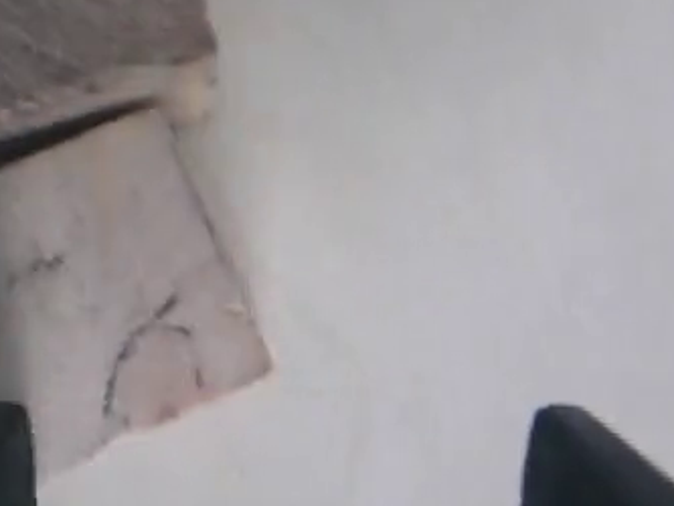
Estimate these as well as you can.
The gap between the jaw tips and the smallest cube near (x=81, y=302) is about 0.03 meters.
